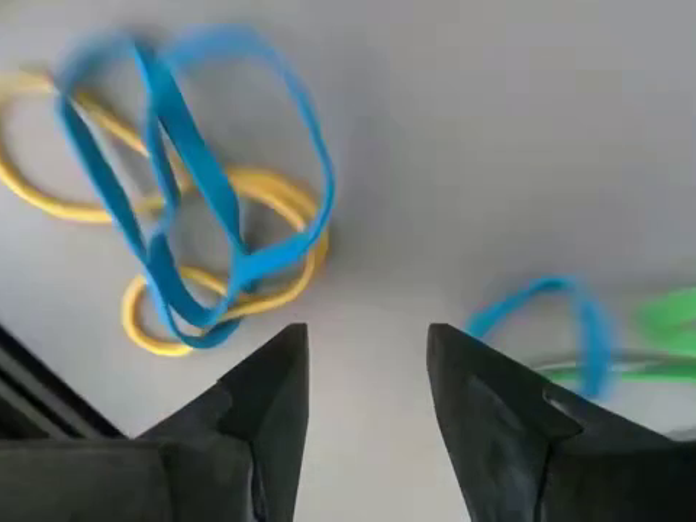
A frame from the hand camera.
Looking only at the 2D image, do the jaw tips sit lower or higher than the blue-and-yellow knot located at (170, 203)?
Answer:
lower
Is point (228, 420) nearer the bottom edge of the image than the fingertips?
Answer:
yes
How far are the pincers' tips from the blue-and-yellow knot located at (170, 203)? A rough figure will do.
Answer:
6 cm
